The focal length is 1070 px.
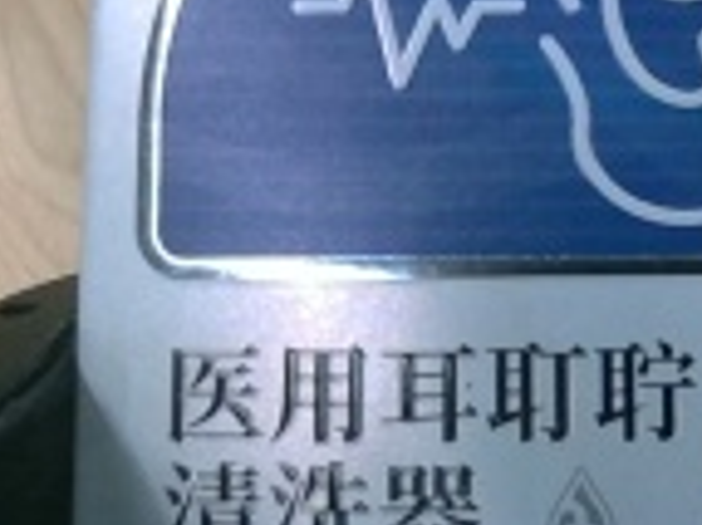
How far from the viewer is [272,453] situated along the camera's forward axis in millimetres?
75

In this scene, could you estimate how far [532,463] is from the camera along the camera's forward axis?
71 mm

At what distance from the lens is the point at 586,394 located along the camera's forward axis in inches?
2.78

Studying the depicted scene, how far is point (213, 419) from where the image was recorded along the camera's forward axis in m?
0.076

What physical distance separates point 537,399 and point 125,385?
28 mm

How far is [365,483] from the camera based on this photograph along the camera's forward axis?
0.073 metres

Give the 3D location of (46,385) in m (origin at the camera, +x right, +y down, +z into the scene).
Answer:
(-0.019, 0.008, 0.075)

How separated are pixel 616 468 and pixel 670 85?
1.05 inches

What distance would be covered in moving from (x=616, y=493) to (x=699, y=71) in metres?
0.030

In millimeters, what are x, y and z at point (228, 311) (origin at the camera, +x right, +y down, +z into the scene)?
(-8, 3, 76)

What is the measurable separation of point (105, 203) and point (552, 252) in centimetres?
3.2

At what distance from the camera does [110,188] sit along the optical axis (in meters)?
0.079

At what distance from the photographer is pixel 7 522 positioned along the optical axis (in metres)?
0.071

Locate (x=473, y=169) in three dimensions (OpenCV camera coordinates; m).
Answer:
(0.009, -0.006, 0.074)

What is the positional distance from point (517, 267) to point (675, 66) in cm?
1.8

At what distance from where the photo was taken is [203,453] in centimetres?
7.6

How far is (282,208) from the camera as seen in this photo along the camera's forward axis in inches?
3.00

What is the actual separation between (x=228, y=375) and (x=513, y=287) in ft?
0.067
